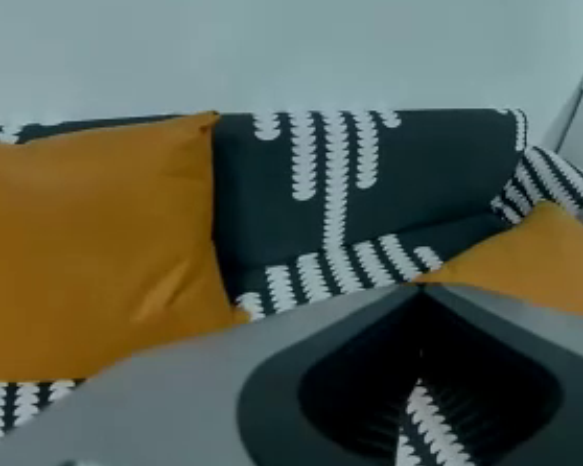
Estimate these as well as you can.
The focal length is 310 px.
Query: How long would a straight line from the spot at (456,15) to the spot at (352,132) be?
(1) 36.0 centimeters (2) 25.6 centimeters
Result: (1) 36.0 centimeters
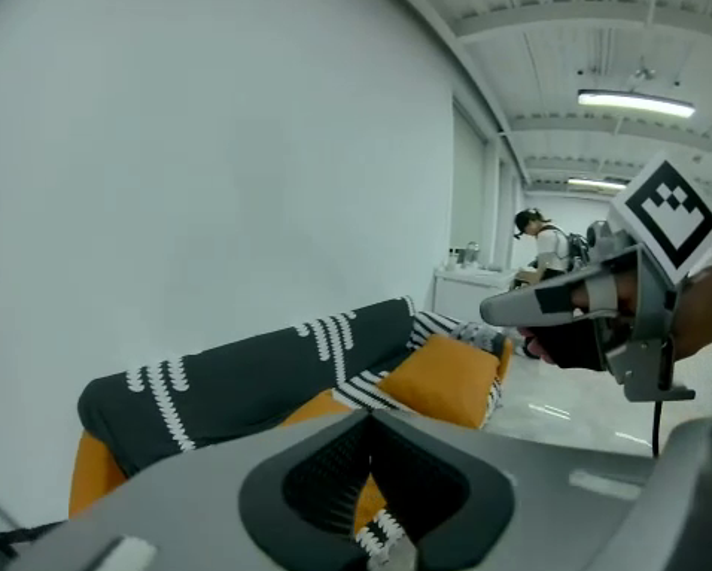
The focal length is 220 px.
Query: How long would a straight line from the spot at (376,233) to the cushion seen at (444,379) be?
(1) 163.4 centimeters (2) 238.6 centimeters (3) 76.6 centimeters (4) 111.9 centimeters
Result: (3) 76.6 centimeters
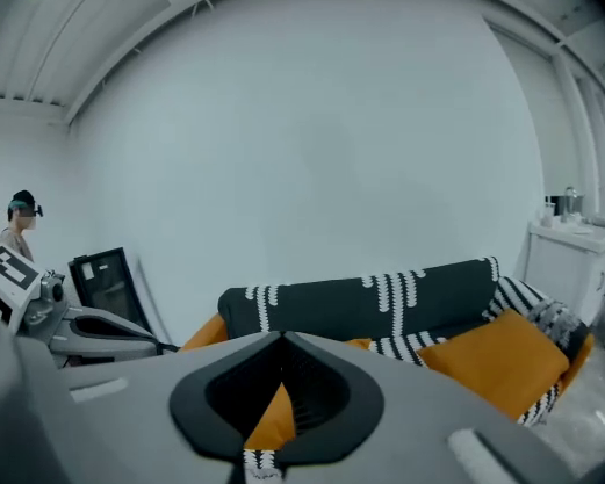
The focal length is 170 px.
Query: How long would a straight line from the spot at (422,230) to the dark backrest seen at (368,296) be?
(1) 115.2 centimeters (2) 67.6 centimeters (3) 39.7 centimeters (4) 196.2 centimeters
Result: (3) 39.7 centimeters
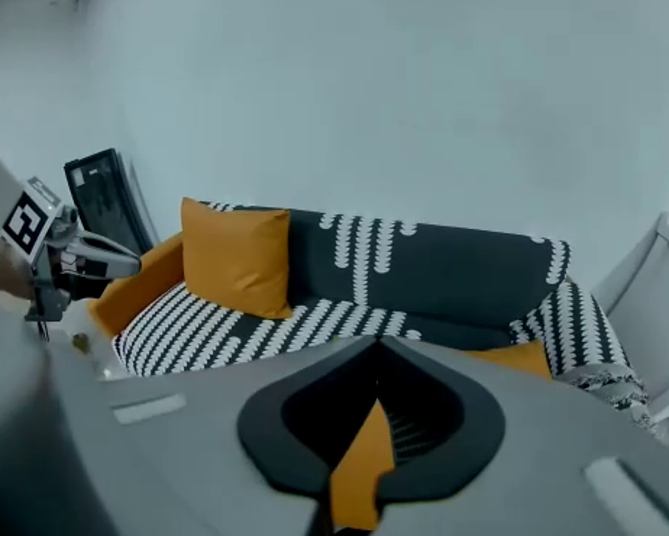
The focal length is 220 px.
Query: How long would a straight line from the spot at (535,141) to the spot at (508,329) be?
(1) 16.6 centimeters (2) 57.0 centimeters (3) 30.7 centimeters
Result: (2) 57.0 centimeters
